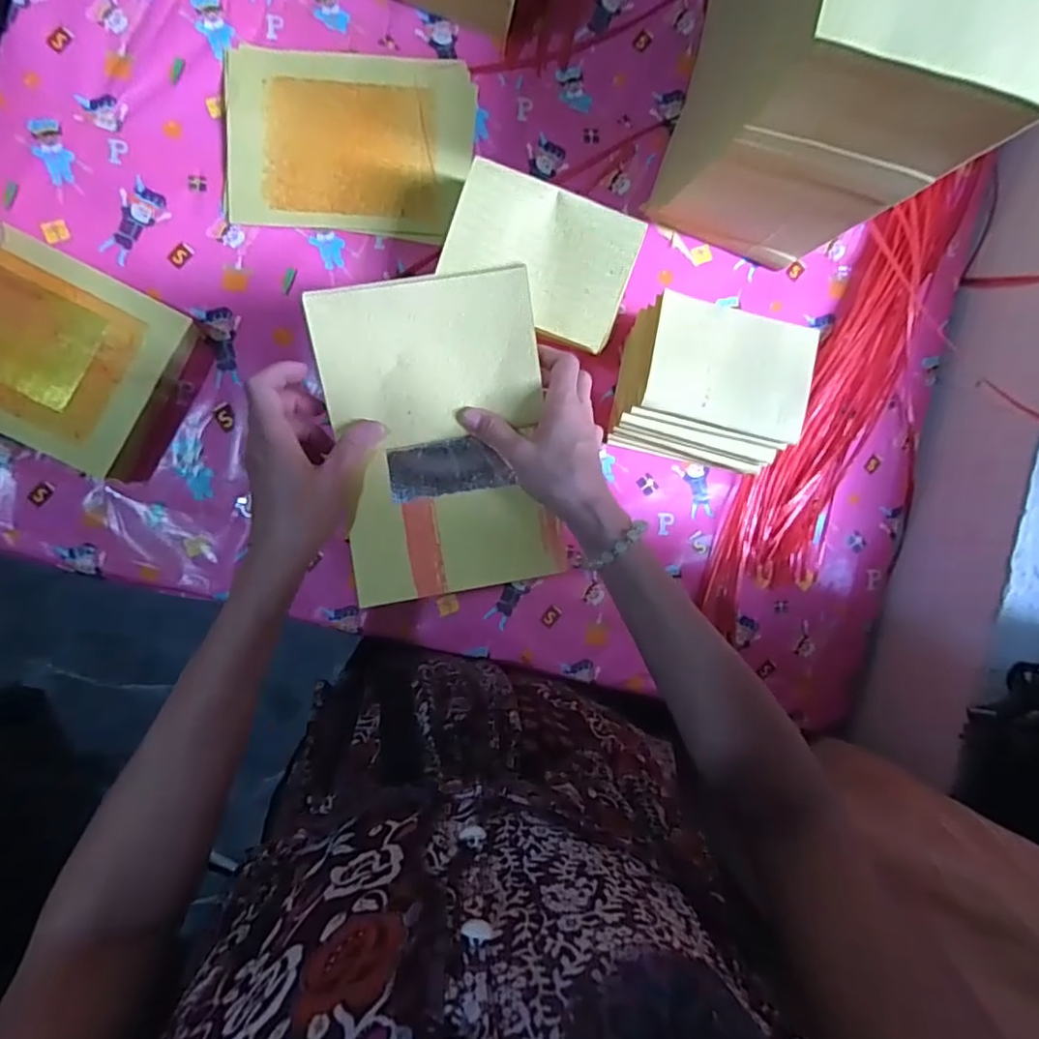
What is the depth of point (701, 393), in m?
0.552
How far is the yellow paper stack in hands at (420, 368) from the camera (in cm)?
44.1
